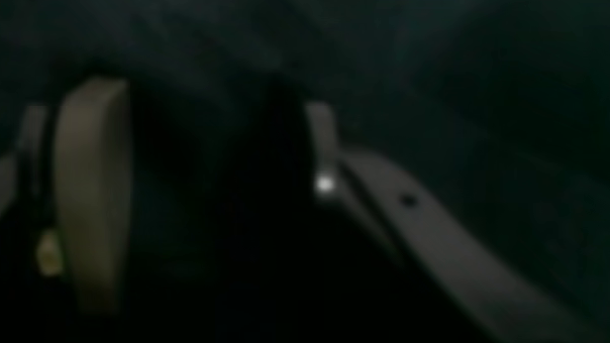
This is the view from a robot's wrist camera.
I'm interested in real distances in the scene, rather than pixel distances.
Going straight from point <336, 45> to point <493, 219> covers 4.7 centimeters.
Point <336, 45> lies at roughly 11.7 centimeters from the camera.
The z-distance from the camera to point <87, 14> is 11.1 centimeters.
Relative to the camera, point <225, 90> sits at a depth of 11.2 centimeters.
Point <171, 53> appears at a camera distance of 11.1 centimeters.
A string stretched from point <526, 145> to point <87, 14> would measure 9.5 centimeters.
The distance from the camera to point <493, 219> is 12.1 centimeters.
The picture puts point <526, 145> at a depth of 12.4 centimeters.
